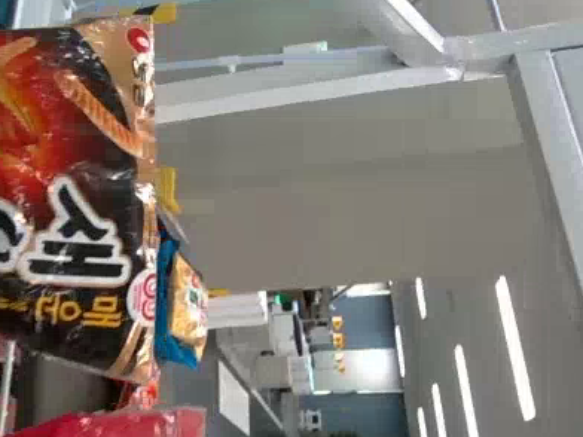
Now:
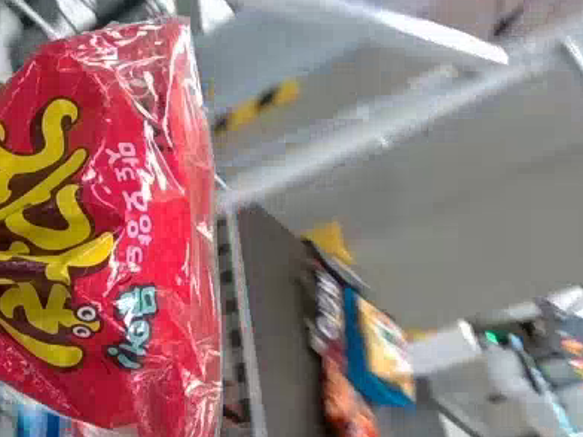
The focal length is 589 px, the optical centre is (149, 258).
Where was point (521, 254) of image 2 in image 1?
[329, 243]
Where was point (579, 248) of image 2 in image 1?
[376, 250]
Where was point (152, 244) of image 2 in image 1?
moved
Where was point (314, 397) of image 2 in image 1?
hidden
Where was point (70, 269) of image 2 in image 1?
moved
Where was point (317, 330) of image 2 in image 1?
hidden
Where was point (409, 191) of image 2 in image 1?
[253, 157]
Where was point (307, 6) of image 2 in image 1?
out of view
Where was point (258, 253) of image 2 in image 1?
hidden
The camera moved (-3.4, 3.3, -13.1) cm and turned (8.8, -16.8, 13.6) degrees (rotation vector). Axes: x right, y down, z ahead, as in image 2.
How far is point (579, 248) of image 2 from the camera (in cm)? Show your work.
In image 1: (376, 250)
Lens distortion: too large to triangulate
Depth ~ 162.8 cm
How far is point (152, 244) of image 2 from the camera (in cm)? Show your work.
In image 1: it moved, so can't triangulate
Depth ~ 18.4 cm
